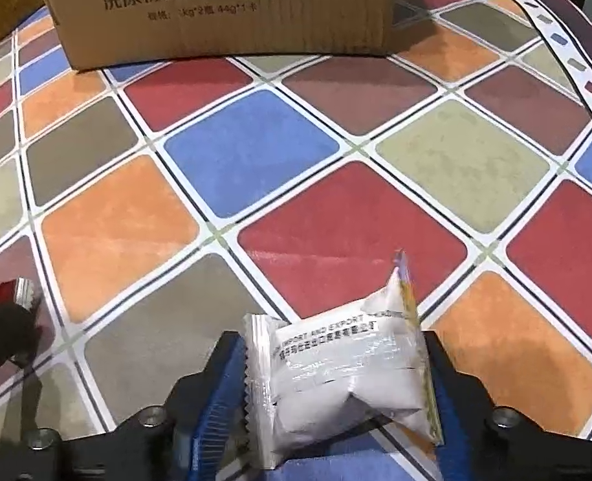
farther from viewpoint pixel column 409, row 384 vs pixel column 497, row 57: pixel column 497, row 57
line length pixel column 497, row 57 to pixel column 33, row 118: 32.1 cm
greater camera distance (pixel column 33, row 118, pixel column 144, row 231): pixel column 33, row 118
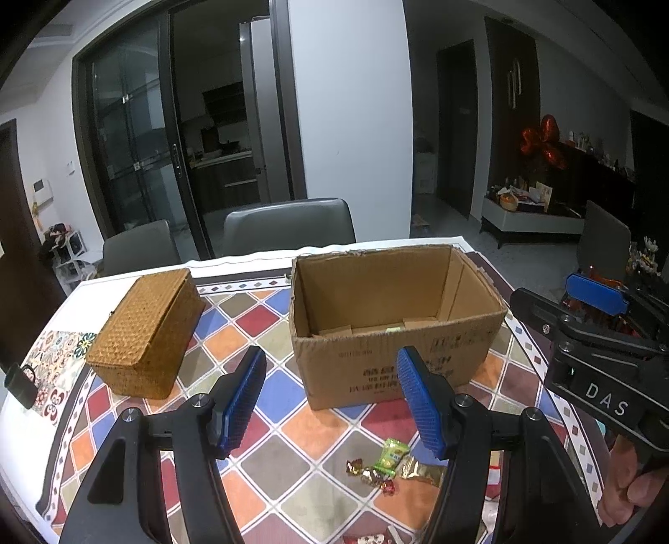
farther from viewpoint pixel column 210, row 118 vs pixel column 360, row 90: pixel column 210, row 118
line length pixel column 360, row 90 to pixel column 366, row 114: 13.8 cm
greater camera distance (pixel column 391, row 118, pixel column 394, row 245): pixel column 391, row 118
